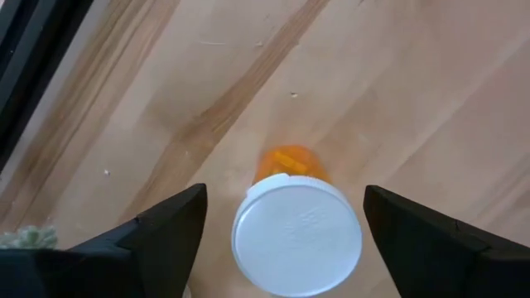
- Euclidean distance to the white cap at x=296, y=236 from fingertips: 1.0 inches
